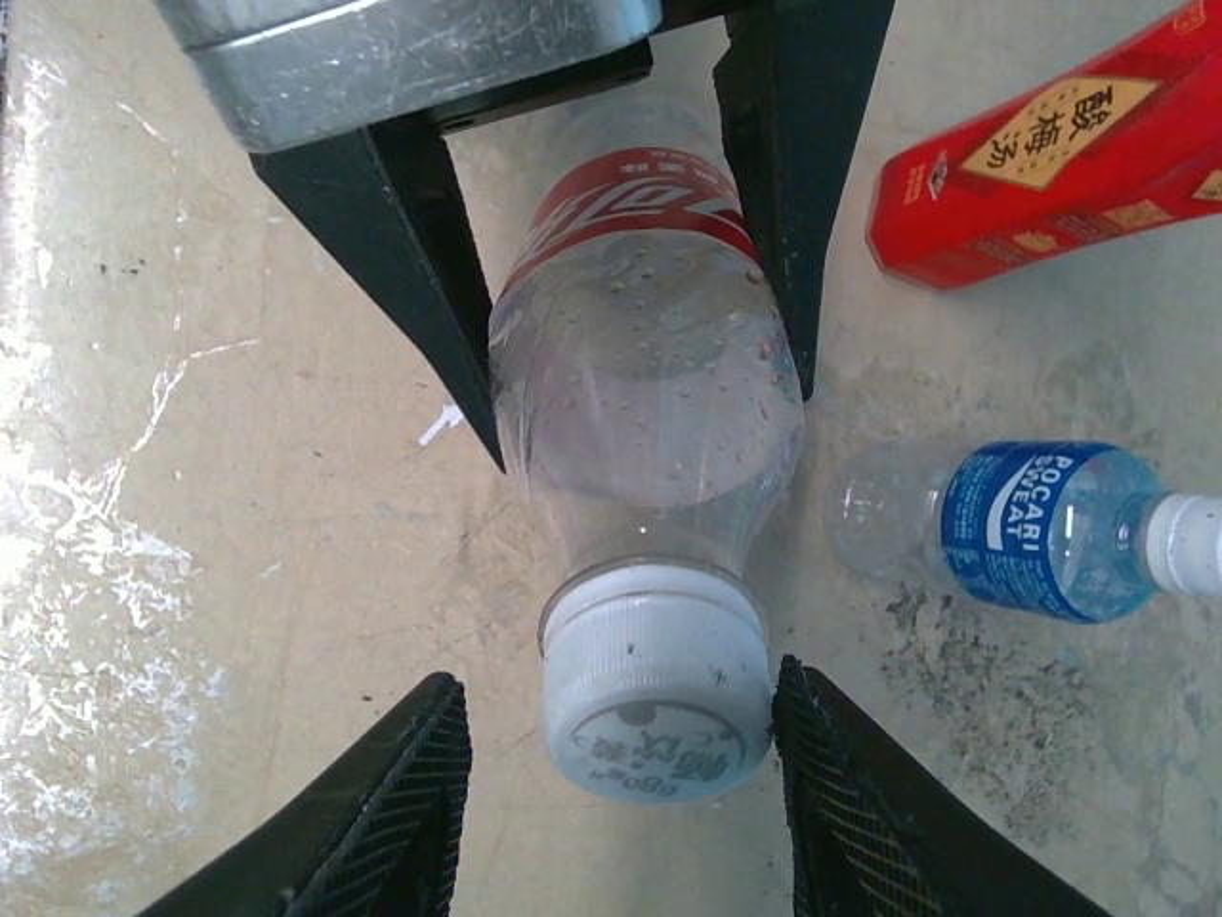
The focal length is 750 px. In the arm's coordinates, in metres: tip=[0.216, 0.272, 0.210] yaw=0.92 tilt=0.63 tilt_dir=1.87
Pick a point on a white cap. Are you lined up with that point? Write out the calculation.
White cap: at (655, 715)
Where the gripper would land if it went straight down: (622, 709)
Gap right in the picture ≈ 0.003 m
Gap up in the picture ≈ 0.001 m
Picture right, in the arm's axes = (cos(yaw), sin(yaw)) = (cos(0.92), sin(0.92)) = (0.606, 0.796)
Picture up, in the arm's axes = (-sin(yaw), cos(yaw)) = (-0.796, 0.606)
Move = gap right × picture right + gap up × picture up = 0.003 × (0.606, 0.796) + 0.001 × (-0.796, 0.606) = (0.001, 0.003) m
New position = tip + move = (0.216, 0.272) + (0.001, 0.003) = (0.217, 0.275) m
Length of the move = √(0.001² + 0.003²) = 0.003 m
Lined up (within 0.02 m)? 0.003 < 0.02, so yes
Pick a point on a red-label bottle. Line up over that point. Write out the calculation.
Red-label bottle: at (640, 306)
Where the gripper would land if it went straight down: (622, 709)
Gap right in the picture ≈ 0.017 m
Gap up in the picture ≈ 0.059 m
Picture right, in the arm's axes = (cos(yaw), sin(yaw)) = (cos(0.92), sin(0.92)) = (0.606, 0.796)
Picture up, in the arm's axes = (-sin(yaw), cos(yaw)) = (-0.796, 0.606)
Move = gap right × picture right + gap up × picture up = 0.017 × (0.606, 0.796) + 0.059 × (-0.796, 0.606) = (-0.037, 0.049) m
New position = tip + move = (0.216, 0.272) + (-0.037, 0.049) = (0.179, 0.321) m
Length of the move = √((-0.037)² + 0.049²) = 0.061 m
Already lined up (within 0.02 m)? 0.061 ≥ 0.02, so no
